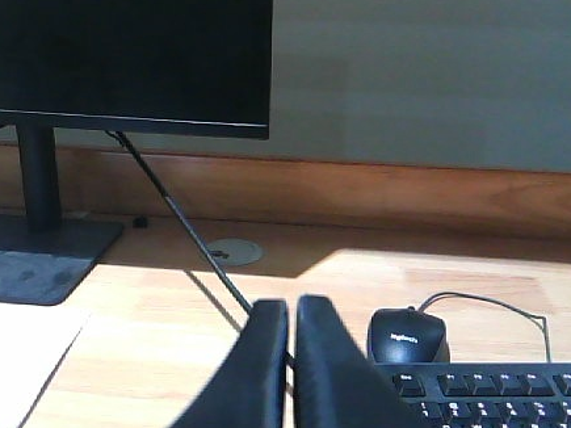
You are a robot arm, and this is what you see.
Prompt: Tell me how far into the scene pixel <215, 323> sits, measured from the camera. Answer in inches. Number only.
Response: 23.0

Prompt: Give me the depth of pixel <524, 399>. Answer in inches. Number only.
Response: 17.3

Prompt: What is the direct line distance between pixel <143, 336> and pixel <383, 273> in inches? Number only.
Response: 10.2

Prompt: Report the depth value at pixel <143, 336>. Answer in inches. Number only.
Response: 22.0

Prompt: Which object has the greater depth, pixel <231, 369> or pixel <383, 273>?
Response: pixel <383, 273>

Prompt: Tell me how far into the scene pixel <318, 191> sits, measured from the camera. Answer in inches. Number only.
Response: 30.7

Prompt: distance camera pixel <8, 276>
Answer in inches. Number only.
Response: 25.2

